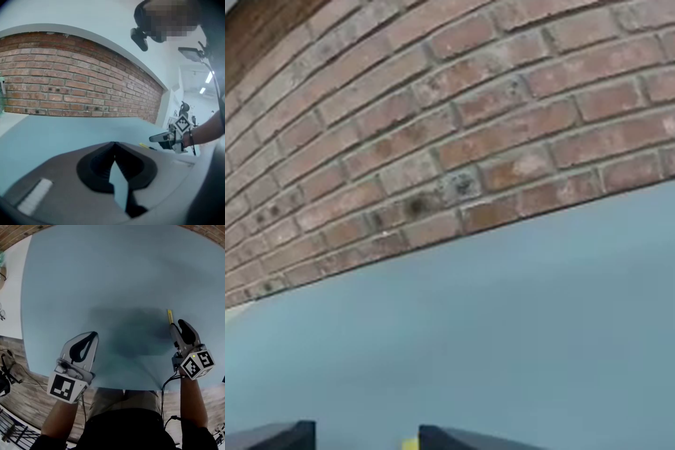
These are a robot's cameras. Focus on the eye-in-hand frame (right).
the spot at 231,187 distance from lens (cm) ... 61.4
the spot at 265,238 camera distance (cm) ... 63.7
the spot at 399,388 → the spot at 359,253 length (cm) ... 41.7
